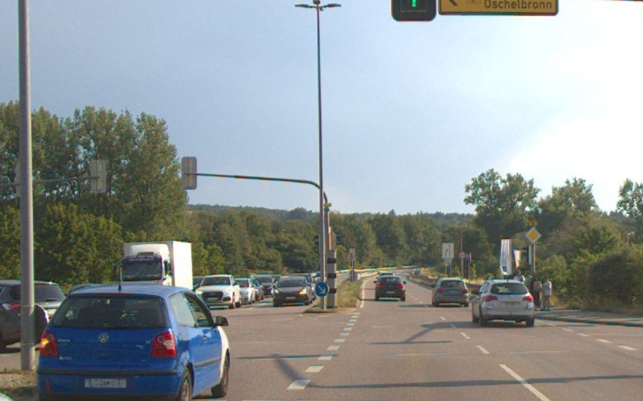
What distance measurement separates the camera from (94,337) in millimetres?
12194

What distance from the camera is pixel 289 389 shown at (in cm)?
1603

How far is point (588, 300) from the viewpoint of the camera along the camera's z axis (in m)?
46.7

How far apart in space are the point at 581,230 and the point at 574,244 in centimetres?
81

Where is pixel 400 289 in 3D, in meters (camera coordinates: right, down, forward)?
(4.50, 4.83, 64.98)

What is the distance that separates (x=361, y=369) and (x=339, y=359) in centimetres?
249

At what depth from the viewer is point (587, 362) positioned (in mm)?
21024

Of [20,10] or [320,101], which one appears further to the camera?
[320,101]

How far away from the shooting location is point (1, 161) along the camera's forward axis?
15719mm

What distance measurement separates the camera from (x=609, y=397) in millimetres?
14892

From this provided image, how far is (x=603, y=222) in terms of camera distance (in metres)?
56.4

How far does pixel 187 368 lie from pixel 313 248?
113 feet

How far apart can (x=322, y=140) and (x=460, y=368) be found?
2897cm

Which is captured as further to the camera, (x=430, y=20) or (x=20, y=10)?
(x=20, y=10)

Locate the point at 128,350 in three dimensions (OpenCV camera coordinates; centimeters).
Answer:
(-201, 150, 1212)

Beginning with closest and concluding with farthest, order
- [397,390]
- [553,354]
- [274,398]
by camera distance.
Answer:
1. [274,398]
2. [397,390]
3. [553,354]

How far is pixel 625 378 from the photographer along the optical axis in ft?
58.2

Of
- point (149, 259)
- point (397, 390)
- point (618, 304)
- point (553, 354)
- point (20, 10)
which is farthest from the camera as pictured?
point (149, 259)

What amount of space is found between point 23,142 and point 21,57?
1.25 meters

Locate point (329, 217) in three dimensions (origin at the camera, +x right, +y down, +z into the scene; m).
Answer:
(0.35, 0.69, 49.53)

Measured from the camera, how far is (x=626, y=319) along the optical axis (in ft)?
129

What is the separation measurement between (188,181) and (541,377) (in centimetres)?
3378

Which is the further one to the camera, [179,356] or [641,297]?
[641,297]
